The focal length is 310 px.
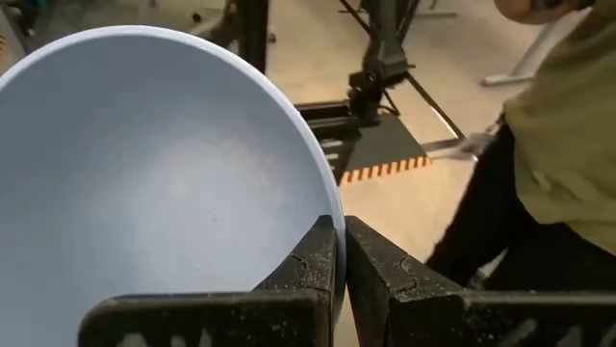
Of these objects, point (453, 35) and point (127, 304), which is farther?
point (453, 35)

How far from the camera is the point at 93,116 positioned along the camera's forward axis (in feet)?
0.396

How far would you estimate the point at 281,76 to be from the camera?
2.153 m

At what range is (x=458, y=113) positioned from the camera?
2450 millimetres

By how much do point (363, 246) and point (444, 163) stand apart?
221.1 centimetres

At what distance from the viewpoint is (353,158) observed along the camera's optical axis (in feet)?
2.325

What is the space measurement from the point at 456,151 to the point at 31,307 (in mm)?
2388

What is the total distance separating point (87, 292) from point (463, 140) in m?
2.476

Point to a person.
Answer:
[558, 145]

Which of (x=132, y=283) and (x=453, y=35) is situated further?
(x=453, y=35)

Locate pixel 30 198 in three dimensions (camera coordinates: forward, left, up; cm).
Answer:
(12.3, 11.2, -0.8)

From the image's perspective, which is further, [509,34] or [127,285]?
[509,34]

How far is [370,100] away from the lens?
0.642m

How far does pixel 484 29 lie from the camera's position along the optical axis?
12.324 feet

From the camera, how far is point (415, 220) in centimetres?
173.4

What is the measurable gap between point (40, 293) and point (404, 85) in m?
2.754

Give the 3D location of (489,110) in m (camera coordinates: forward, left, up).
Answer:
(2.569, -1.485, 0.553)

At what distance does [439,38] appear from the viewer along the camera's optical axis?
3.321m
